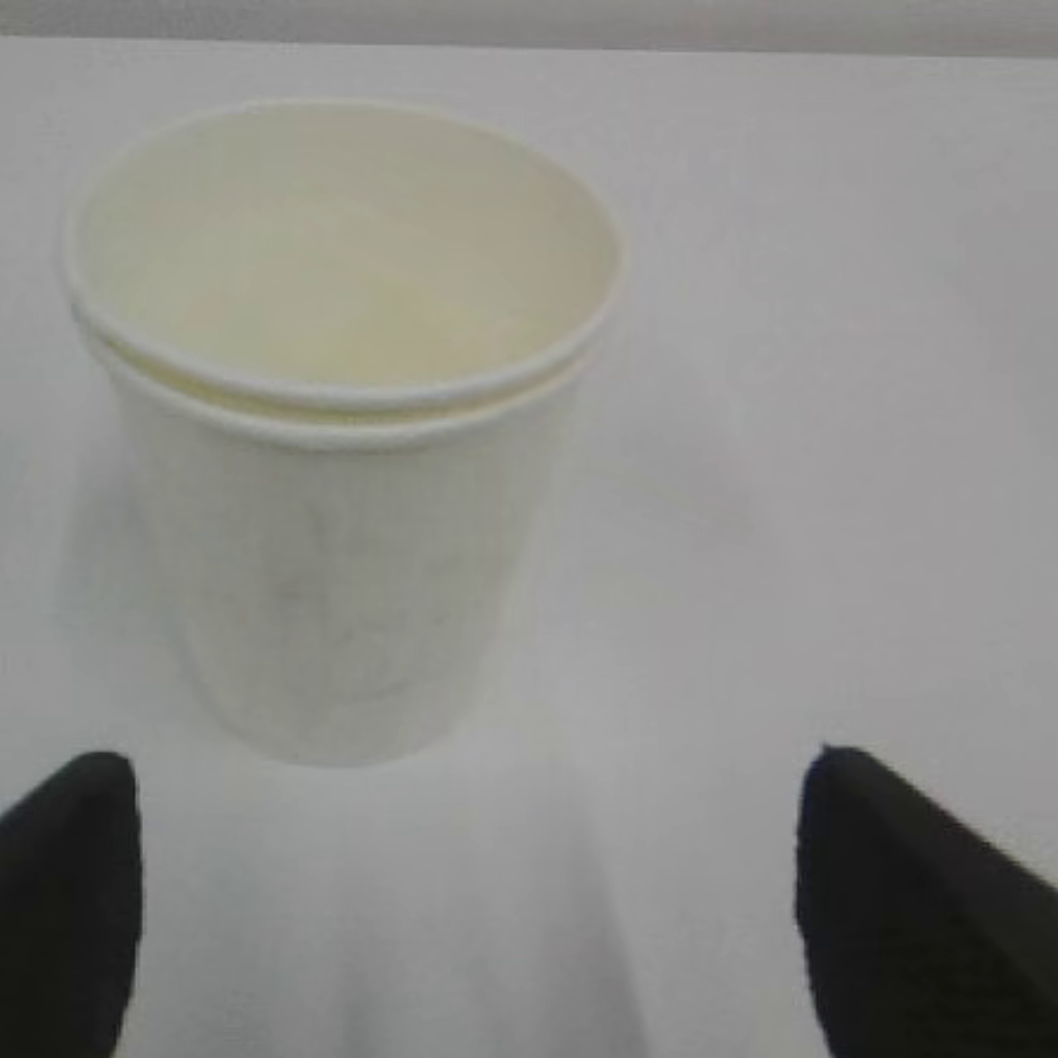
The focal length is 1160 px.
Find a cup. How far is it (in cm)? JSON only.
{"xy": [342, 302], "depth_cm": 17.7}
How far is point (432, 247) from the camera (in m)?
0.174
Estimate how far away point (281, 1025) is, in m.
0.155
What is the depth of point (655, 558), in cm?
22.4
